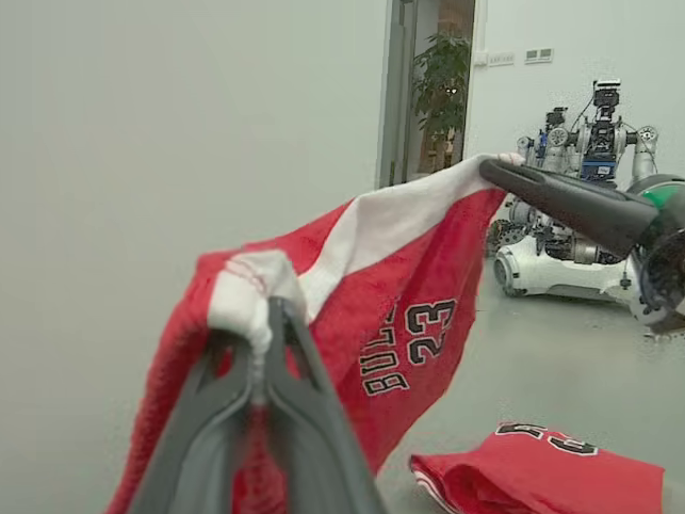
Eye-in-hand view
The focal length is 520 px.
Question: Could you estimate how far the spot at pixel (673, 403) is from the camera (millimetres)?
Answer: 1655 millimetres

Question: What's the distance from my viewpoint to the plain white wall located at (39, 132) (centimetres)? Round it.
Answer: 45 centimetres

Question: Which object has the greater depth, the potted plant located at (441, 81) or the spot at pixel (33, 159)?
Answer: The potted plant located at (441, 81)

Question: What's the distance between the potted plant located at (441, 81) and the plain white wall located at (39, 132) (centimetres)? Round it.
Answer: 450 centimetres

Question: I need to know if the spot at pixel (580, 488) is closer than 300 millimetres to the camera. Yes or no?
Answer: No

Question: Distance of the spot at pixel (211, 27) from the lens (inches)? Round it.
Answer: 25 inches

